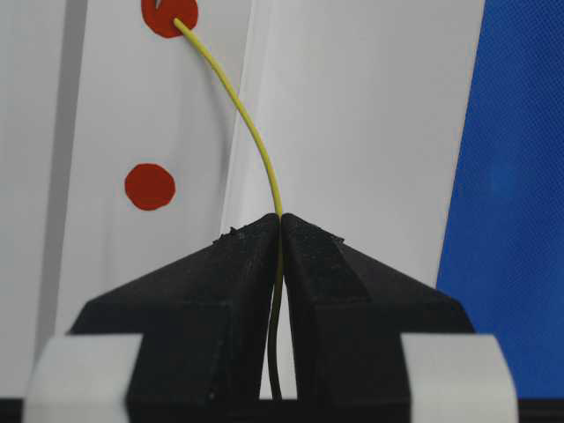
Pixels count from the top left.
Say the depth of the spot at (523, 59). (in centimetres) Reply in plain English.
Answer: By my estimate, the spot at (523, 59) is 21.4 cm from the camera.
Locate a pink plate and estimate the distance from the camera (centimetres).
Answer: I can't see the pink plate here.
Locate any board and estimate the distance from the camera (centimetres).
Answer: (151, 186), 19.3 cm
